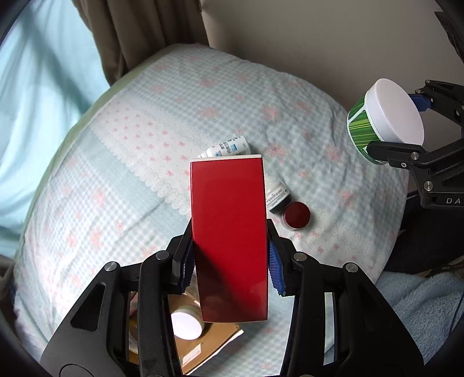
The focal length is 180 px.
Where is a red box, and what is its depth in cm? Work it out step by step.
Pixel: (226, 186)
Edges: (193, 241), (266, 237)
Size in the image = √((266 − 193)² + (241 − 237)²) = 73 px
Actual size ≈ 4.0 cm
Distance from the camera = focal length × actual size / size in the image = 180 × 4.0 / 73 = 9.9 cm
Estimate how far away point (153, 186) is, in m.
0.373
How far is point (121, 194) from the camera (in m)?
0.367
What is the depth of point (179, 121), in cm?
42.9
